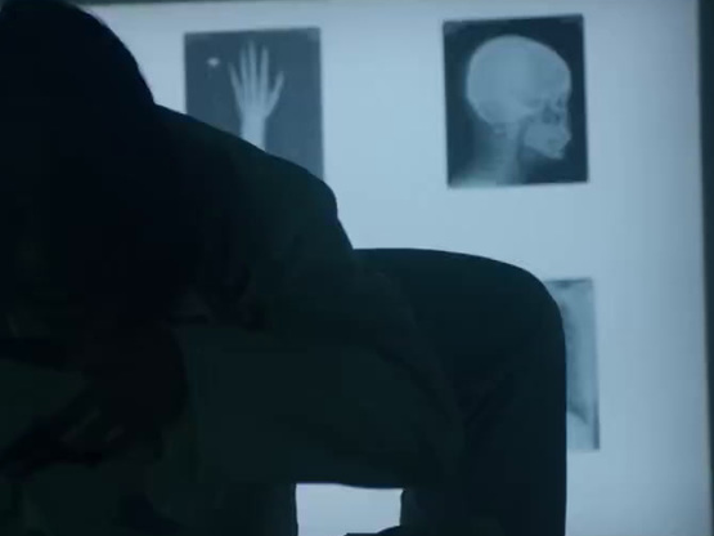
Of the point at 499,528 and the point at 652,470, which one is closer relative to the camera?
the point at 499,528

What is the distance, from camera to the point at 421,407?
1.19 meters

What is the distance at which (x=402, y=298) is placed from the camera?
129cm

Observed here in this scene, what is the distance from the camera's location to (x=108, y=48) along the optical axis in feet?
4.10

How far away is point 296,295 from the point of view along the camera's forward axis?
1.21m

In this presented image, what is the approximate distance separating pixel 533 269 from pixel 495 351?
1827 mm

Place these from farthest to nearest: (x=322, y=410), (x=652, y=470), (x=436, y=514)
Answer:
1. (x=652, y=470)
2. (x=436, y=514)
3. (x=322, y=410)

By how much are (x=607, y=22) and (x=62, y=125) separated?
7.56ft

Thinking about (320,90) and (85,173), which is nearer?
(85,173)

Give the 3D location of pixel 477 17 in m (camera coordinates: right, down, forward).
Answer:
(0.24, -0.51, 3.35)

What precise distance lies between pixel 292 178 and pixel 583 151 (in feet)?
6.76

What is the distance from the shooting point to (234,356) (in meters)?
1.08

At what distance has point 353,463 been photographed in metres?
1.14

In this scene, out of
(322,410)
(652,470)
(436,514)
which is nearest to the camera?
(322,410)

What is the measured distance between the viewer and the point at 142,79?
129 cm

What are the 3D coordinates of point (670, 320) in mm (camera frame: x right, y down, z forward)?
(619, 103, 3294)

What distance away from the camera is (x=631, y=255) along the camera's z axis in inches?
130

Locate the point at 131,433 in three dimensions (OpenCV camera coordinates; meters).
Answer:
(-0.15, 0.11, 1.08)

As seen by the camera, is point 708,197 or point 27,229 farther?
point 708,197

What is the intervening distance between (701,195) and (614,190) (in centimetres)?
17

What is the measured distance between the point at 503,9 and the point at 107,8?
2.67ft

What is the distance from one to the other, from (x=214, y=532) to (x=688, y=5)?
2.26 m

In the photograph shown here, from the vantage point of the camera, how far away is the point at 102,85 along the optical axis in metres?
1.22
